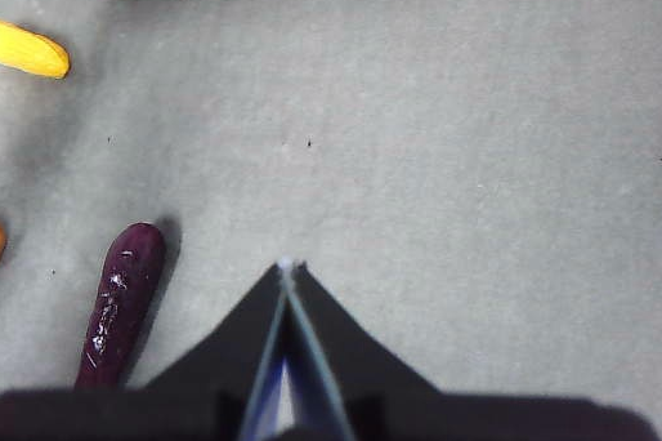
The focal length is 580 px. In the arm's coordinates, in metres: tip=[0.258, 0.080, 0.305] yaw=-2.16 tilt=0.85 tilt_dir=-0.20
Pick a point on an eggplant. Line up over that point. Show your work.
Eggplant: pixel (117, 301)
Where the gripper would land: (462, 366)
Error right in the picture ~ -0.258 m
Error up in the picture ~ 0.051 m
Picture right, in the arm's axes = (cos(yaw), sin(yaw)) = (cos(-2.16), sin(-2.16)) = (-0.556, -0.831)
Picture up, in the arm's axes = (-sin(yaw), cos(yaw)) = (0.831, -0.556)
Move = error right * picture right + error up * picture up = -0.258 * (-0.556, -0.831) + 0.051 * (0.831, -0.556) = (0.186, 0.186) m
Target = tip + move = (0.258, 0.080) + (0.186, 0.186) = (0.444, 0.266) m
Length of the move = sqrt(0.186**2 + 0.186**2) = 0.263 m
Already lined up (within 0.02 m)? 0.263 >= 0.02, so no
